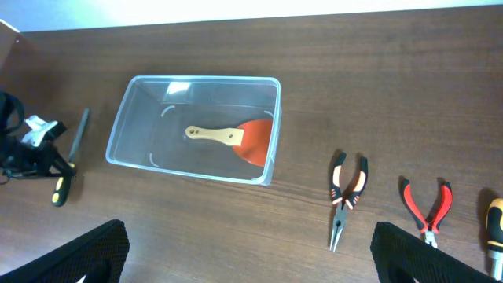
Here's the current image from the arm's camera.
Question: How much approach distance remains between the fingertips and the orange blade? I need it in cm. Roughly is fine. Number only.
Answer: 37

